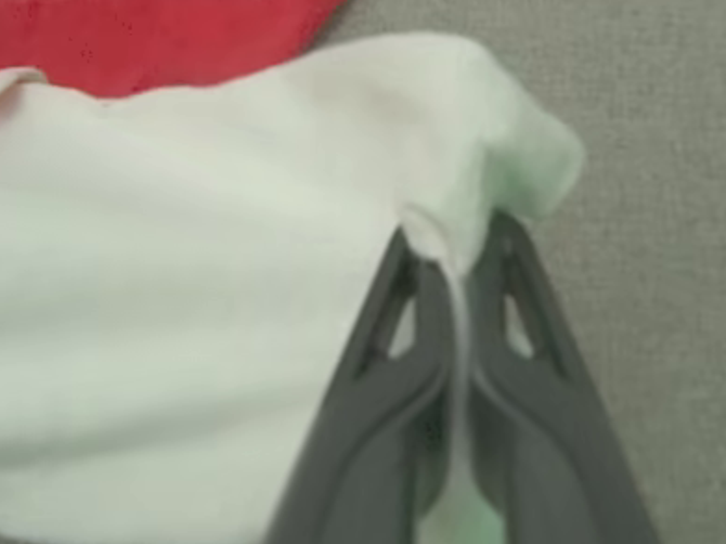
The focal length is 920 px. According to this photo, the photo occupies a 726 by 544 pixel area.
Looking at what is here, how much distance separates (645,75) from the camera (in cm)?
24.2

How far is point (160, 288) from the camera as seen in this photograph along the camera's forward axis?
0.14 metres

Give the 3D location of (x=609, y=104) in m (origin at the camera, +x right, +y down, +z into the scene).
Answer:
(0.066, -0.045, 0.236)

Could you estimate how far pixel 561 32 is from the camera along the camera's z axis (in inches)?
10.07

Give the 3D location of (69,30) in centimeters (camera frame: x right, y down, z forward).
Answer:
(-8.6, -7.1, 27.0)

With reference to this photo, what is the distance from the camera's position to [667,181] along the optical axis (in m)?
0.22

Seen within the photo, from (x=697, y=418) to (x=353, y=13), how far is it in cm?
15.7

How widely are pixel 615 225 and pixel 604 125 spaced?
0.110ft

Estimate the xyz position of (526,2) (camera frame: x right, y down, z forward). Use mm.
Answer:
(49, -81, 265)

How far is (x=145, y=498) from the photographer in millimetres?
142

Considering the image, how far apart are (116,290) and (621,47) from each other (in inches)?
6.69

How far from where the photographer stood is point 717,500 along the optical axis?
17.5cm

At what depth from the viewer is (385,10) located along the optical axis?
0.27 meters

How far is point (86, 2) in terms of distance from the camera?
27.5 centimetres

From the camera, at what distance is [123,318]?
138mm
